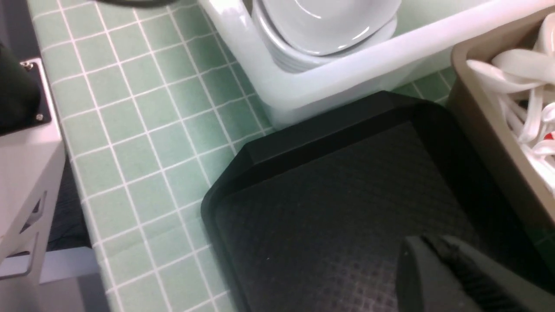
measured distance pixel x=343, y=184 to pixel x=131, y=60 (centimeters)	28.9
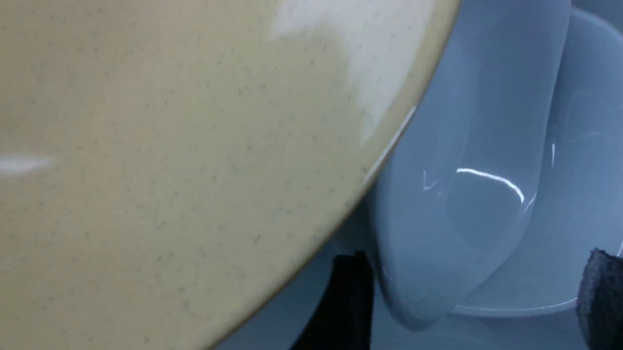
measured distance pixel x=589, y=337 to pixel x=605, y=304 (centimeters)	1.1
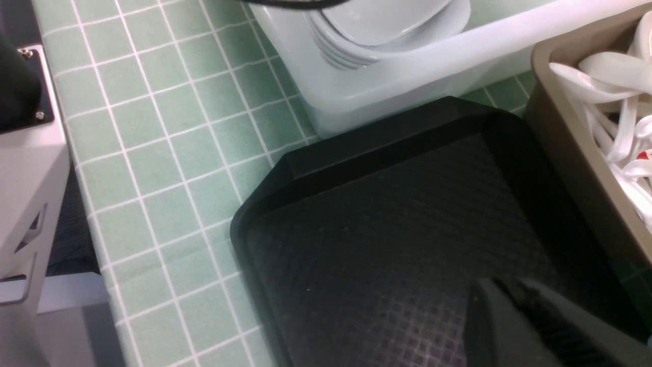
measured distance pixel x=158, y=223 to pixel x=418, y=67 (centimeters)	25.7
